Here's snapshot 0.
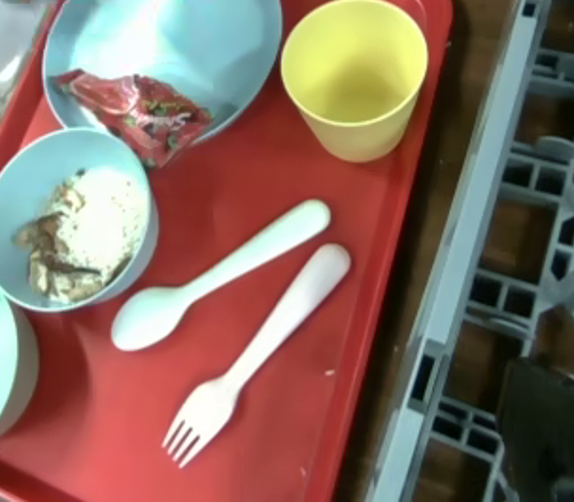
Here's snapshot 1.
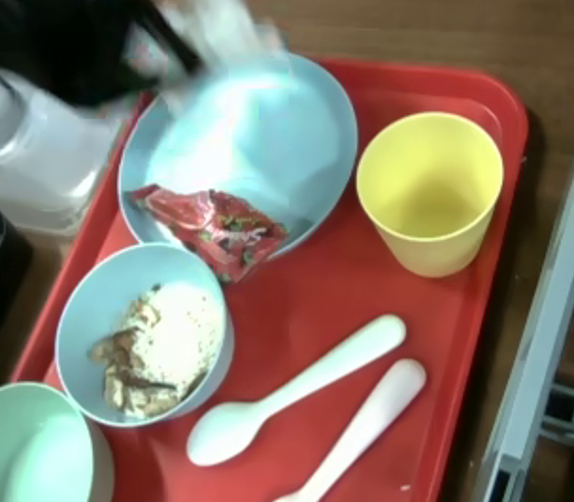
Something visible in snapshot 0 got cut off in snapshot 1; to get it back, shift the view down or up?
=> down
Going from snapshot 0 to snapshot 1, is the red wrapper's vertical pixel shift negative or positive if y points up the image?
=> negative
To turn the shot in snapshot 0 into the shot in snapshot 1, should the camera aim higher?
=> yes
